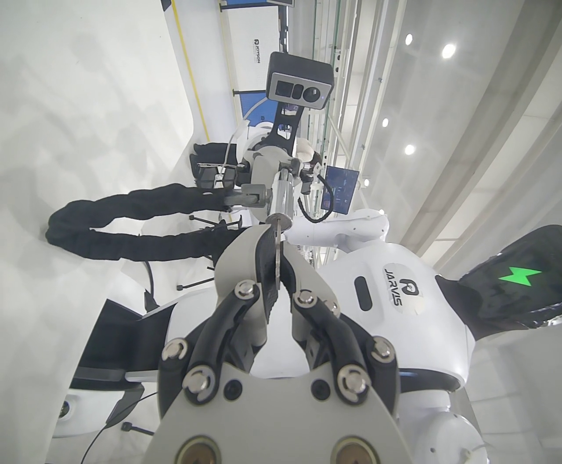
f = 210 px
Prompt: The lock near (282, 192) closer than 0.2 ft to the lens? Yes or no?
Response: no

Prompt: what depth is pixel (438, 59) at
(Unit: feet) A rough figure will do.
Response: 10 ft

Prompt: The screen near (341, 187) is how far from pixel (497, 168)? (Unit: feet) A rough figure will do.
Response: 8 ft

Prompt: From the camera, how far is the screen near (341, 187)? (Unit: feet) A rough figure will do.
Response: 11 ft

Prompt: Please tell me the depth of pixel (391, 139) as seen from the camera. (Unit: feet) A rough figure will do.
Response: 14 ft

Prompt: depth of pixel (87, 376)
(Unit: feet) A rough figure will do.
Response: 2 ft

